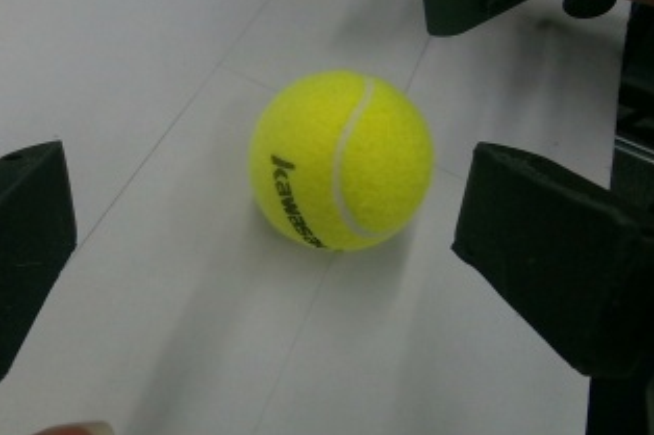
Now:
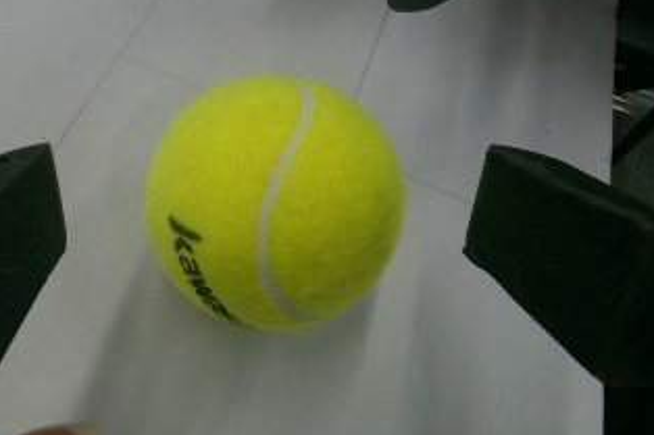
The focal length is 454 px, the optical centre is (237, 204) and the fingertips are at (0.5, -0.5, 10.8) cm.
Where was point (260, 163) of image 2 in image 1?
[338, 117]
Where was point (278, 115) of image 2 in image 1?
[349, 91]
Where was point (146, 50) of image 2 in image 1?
[239, 63]
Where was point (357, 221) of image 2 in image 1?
[400, 160]
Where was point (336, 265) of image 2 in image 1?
[384, 188]
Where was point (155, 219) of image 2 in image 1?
[258, 160]
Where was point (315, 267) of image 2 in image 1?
[370, 188]
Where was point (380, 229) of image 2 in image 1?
[415, 169]
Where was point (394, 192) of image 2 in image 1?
[425, 150]
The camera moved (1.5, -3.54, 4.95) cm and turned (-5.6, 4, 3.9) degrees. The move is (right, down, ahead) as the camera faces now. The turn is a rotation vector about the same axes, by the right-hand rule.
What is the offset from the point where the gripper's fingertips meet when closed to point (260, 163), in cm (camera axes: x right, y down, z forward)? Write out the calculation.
In image 1: (338, 117)
Lens distortion: small
With the camera's turn undone = (338, 117) rotated by (5.6, -4, -3.9) degrees = (300, 66)
Parallax in y = 66 - 163 = -97 px
Pixels from centre = 66 - 204 = -138 px
Depth = (focal length · move down - pixels from centre · move ahead) / parallax = (454 · (-3.54) - (-138) · 4.95) / (-97) = (-1607.16 - (-683.1)) / (-97) = -924.06 / (-97) = 9.5 cm
Right of the camera = (x - centre x) · depth / focal length = (260 - 237) · 9.5 / 454 = 0.5 cm
Down from the camera = (y - centre y) · depth / focal length = (163 - 204) · 9.5 / 454 = -0.9 cm
Offset = (right, down, depth) - fingertips = (0.5, -0.9, 9.5) - (0.5, -0.5, 10.8) = (0.0, -0.4, -1.3) cm
Between the fingers? yes
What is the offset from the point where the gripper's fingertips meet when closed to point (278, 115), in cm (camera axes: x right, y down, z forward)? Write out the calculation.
In image 1: (349, 91)
Lens distortion: small
With the camera's turn undone = (349, 91) rotated by (5.6, -4, -3.9) degrees = (309, 38)
Parallax in y = 38 - 115 = -77 px
Pixels from centre = 38 - 204 = -166 px
Depth = (focal length · move down - pixels from centre · move ahead) / parallax = (454 · (-3.54) - (-166) · 4.95) / (-77) = (-1607.16 - (-821.7)) / (-77) = -785.46 / (-77) = 10.2 cm
Right of the camera = (x - centre x) · depth / focal length = (278 - 237) · 10.2 / 454 = 0.9 cm
Down from the camera = (y - centre y) · depth / focal length = (115 - 204) · 10.2 / 454 = -2.0 cm
Offset = (right, down, depth) - fingertips = (0.9, -2.0, 10.2) - (0.5, -0.5, 10.8) = (0.4, -1.5, -0.6) cm
Between the fingers? maybe
